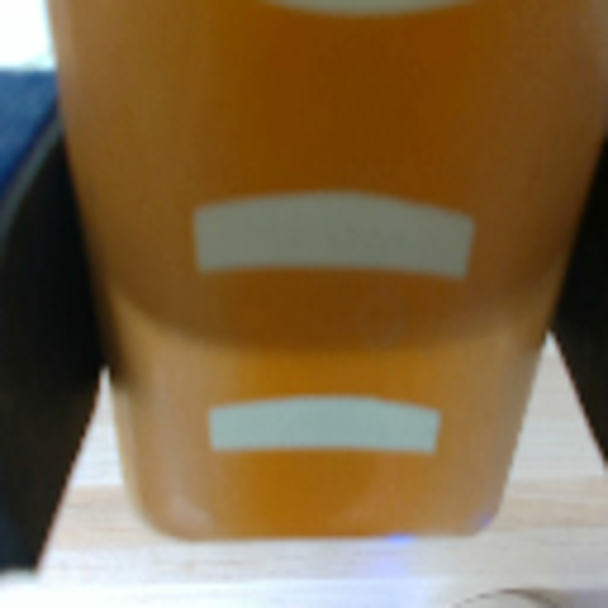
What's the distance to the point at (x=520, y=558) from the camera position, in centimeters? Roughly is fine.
39

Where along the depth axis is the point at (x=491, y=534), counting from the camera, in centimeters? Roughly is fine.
38

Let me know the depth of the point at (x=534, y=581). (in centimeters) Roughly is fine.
40

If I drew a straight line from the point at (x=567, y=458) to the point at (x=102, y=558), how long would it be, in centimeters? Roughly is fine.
29

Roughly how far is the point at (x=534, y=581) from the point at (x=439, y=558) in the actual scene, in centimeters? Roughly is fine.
7

